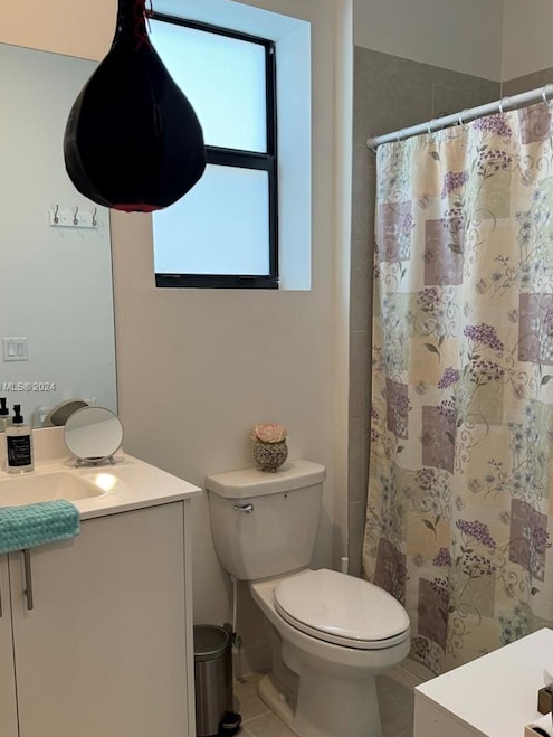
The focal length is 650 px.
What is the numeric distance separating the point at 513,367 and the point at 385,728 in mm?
1213

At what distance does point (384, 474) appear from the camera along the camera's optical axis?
2.41m

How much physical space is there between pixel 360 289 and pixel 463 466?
732 mm

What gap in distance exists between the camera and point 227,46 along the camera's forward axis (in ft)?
7.88

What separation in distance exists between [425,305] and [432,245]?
0.66ft

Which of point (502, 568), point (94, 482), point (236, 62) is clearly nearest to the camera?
point (94, 482)

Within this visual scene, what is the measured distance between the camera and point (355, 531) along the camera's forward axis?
97.3 inches

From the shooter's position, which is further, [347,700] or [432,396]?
[432,396]

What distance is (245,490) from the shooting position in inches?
81.6

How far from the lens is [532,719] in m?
1.10

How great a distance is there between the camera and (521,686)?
1196 mm

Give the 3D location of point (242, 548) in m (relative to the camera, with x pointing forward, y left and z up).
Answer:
(2.10, 0.11, -0.59)

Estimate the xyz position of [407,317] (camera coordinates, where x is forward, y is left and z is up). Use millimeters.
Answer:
(2283, -457, 179)

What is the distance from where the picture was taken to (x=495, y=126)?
198cm

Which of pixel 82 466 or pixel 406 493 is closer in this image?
pixel 82 466

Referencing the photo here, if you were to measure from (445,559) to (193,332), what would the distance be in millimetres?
1166

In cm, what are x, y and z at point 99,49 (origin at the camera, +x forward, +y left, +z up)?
(188, 51, 91)

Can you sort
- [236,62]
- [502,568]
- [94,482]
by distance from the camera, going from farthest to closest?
1. [236,62]
2. [502,568]
3. [94,482]

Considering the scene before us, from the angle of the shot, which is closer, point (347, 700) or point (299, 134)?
point (347, 700)

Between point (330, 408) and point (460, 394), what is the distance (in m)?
0.53

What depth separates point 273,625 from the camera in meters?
2.14

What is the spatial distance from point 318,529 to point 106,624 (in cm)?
112

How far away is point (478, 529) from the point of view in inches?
83.1
